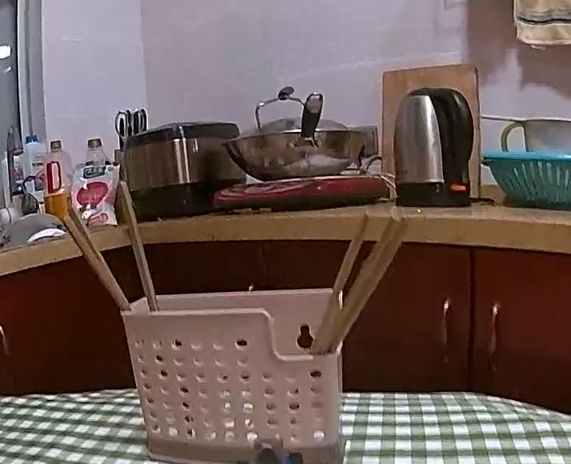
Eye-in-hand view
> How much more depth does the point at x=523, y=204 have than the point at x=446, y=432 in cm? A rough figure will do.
Approx. 48 cm
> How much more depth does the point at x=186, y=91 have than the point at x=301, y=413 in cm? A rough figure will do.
Approx. 132 cm
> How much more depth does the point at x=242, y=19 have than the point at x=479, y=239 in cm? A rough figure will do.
Approx. 90 cm
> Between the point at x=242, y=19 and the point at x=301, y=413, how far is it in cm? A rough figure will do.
Approx. 145 cm
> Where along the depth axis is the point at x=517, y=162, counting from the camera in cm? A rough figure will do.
Approx. 85 cm
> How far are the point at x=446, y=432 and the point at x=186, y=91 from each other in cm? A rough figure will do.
Approx. 154 cm
